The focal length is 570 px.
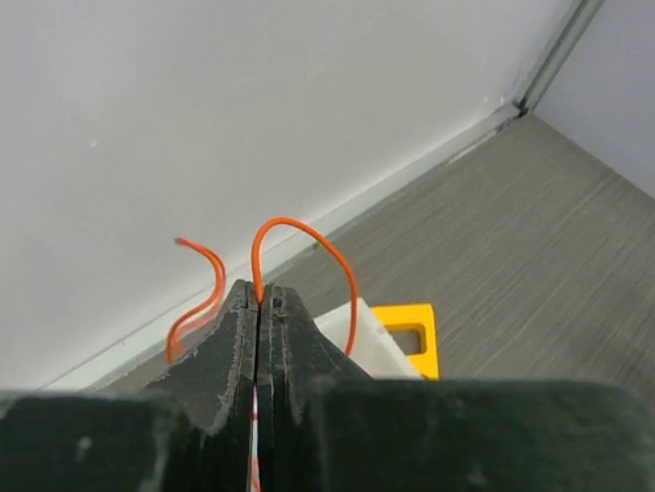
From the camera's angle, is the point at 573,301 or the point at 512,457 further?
the point at 573,301

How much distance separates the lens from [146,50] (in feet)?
1.021

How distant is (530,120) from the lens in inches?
33.91

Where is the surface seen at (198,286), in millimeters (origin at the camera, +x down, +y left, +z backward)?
(41, 130, -563)

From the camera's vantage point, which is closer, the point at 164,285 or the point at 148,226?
the point at 148,226

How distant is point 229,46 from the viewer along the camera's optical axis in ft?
1.176

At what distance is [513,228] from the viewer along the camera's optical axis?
71.2 cm

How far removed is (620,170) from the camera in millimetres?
866

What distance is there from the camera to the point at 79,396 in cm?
3.3

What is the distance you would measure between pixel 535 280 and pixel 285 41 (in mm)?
421

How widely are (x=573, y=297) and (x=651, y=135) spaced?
311mm

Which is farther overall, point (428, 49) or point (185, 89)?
point (428, 49)

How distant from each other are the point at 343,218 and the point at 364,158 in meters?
0.074

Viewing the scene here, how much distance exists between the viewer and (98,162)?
0.344 m

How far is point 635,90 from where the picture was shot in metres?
0.804

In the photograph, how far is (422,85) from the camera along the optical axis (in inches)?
24.20

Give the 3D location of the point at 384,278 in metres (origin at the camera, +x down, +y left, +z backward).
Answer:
(0.035, -0.059, -0.618)

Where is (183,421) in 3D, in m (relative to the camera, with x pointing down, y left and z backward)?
(0.011, 0.009, -0.037)

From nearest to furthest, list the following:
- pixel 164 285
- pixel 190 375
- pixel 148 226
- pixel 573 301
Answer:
pixel 190 375, pixel 148 226, pixel 164 285, pixel 573 301

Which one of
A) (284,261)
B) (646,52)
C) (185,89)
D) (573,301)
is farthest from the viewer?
(646,52)

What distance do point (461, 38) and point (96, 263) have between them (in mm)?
434

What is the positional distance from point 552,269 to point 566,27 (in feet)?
1.185

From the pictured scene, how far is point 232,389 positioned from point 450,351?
52.7 cm
